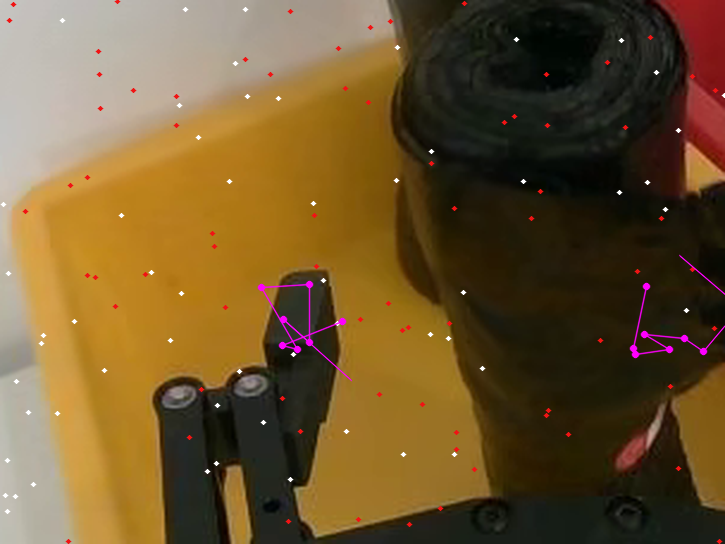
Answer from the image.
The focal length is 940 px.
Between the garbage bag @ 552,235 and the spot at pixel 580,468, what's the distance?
About 6.9 centimetres
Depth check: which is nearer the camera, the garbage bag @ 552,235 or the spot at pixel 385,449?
The garbage bag @ 552,235
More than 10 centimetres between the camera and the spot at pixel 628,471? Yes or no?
Yes
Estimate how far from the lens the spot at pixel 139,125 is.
About 31.4 centimetres
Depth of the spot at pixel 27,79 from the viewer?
About 29.2 centimetres
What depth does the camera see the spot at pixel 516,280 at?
About 14.2 centimetres
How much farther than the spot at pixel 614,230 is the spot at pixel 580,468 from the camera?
About 5.3 centimetres
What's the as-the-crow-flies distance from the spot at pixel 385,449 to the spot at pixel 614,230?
About 17.3 centimetres
